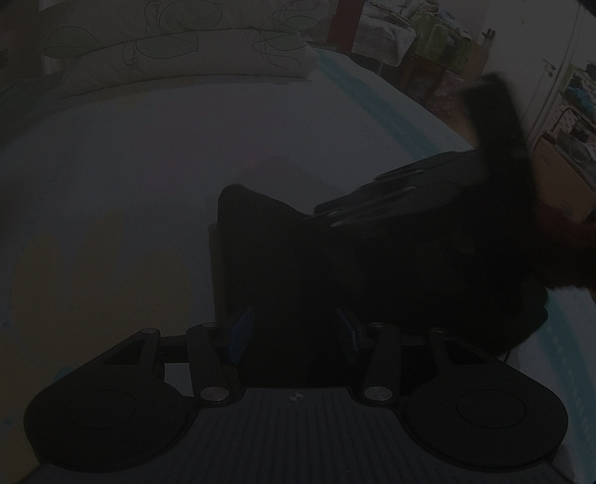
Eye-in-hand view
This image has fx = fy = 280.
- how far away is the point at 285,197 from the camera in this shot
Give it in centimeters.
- 29.4 centimeters.
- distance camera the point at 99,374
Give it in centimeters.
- 6.1 centimeters.
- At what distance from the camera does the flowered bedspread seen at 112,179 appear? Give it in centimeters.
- 27.6 centimeters.
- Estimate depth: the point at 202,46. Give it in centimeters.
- 48.2 centimeters.
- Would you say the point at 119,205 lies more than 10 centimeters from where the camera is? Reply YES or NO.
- YES.
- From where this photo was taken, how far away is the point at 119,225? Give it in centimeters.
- 24.2 centimeters.
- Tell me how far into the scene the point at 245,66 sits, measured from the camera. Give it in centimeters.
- 53.8 centimeters.
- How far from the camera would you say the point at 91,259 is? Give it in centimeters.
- 21.3 centimeters.
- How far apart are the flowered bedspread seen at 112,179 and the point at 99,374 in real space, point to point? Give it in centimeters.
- 29.7 centimeters.
